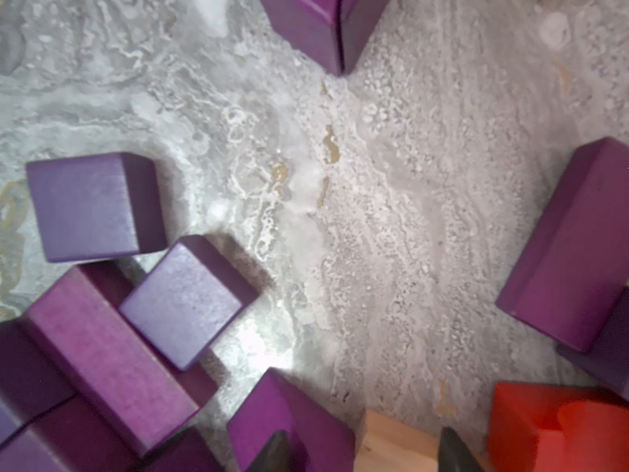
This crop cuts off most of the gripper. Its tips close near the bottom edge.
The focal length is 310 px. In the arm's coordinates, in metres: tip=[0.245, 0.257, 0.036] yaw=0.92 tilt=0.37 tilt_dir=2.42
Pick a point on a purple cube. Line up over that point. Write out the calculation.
Purple cube: at (95, 195)
Spot straight below the gripper: (359, 410)
Offset right in the image ≈ -0.082 m
Offset up in the image ≈ 0.071 m
Image right, in the arm's axes = (cos(yaw), sin(yaw)) = (cos(0.92), sin(0.92)) = (0.606, 0.796)
Image up, in the arm's axes = (-sin(yaw), cos(yaw)) = (-0.796, 0.606)
Move = offset right × image right + offset up × image up = -0.082 × (0.606, 0.796) + 0.071 × (-0.796, 0.606) = (-0.106, -0.022) m
New position = tip + move = (0.245, 0.257) + (-0.106, -0.022) = (0.139, 0.235) m
Distance to move = √((-0.106)² + (-0.022)²) = 0.108 m
Lined up to begin with (within 0.02 m)? 0.108 ≥ 0.02, so no
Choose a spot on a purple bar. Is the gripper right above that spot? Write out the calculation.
Purple bar: at (190, 297)
Spot straight below the gripper: (359, 410)
Offset right in the image ≈ -0.054 m
Offset up in the image ≈ 0.042 m
Image right, in the arm's axes = (cos(yaw), sin(yaw)) = (cos(0.92), sin(0.92)) = (0.606, 0.796)
Image up, in the arm's axes = (-sin(yaw), cos(yaw)) = (-0.796, 0.606)
Move = offset right × image right + offset up × image up = -0.054 × (0.606, 0.796) + 0.042 × (-0.796, 0.606) = (-0.066, -0.018) m
New position = tip + move = (0.245, 0.257) + (-0.066, -0.018) = (0.179, 0.239) m
Distance to move = √((-0.066)² + (-0.018)²) = 0.068 m
Lined up (within 0.02 m)? 0.068 ≥ 0.02, so no
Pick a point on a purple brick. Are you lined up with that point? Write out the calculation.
Purple brick: at (607, 208)
Spot straight below the gripper: (359, 410)
Offset right in the image ≈ 0.075 m
Offset up in the image ≈ 0.068 m
Image right, in the arm's axes = (cos(yaw), sin(yaw)) = (cos(0.92), sin(0.92)) = (0.606, 0.796)
Image up, in the arm's axes = (-sin(yaw), cos(yaw)) = (-0.796, 0.606)
Move = offset right × image right + offset up × image up = 0.075 × (0.606, 0.796) + 0.068 × (-0.796, 0.606) = (-0.009, 0.101) m
New position = tip + move = (0.245, 0.257) + (-0.009, 0.101) = (0.236, 0.358) m
Distance to move = √((-0.009)² + 0.101²) = 0.101 m
Lined up (within 0.02 m)? 0.101 ≥ 0.02, so no
